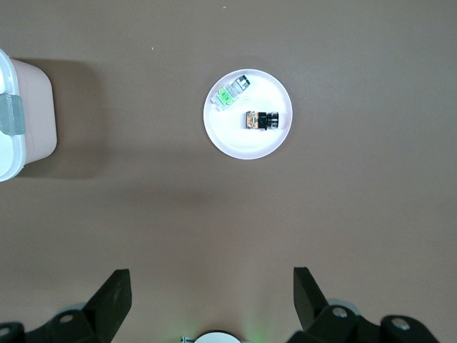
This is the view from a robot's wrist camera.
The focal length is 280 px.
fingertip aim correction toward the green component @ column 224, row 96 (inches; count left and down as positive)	(-0.1, -6.5)
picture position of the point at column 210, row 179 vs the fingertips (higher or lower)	higher
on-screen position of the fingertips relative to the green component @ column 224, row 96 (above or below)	below
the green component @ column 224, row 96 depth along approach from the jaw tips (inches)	16.3
